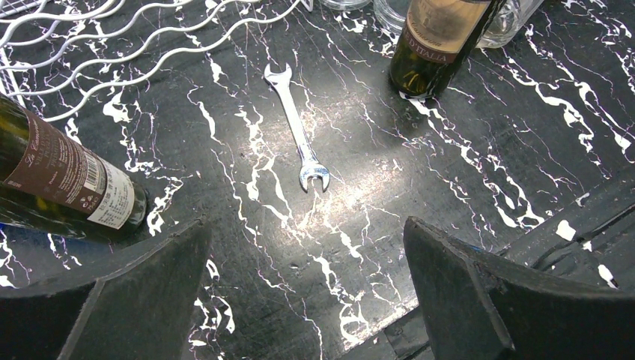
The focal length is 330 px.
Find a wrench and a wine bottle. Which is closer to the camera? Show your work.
Wrench: at (314, 170), depth: about 35.3 cm
Wine bottle: at (69, 196), depth: about 23.6 cm
Depths: 23.6 < 35.3
Closer to the camera: wine bottle
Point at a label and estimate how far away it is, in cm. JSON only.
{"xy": [442, 20], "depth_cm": 27.4}
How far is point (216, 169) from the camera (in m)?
0.356
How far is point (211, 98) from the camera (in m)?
0.384
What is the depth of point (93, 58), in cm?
40.0
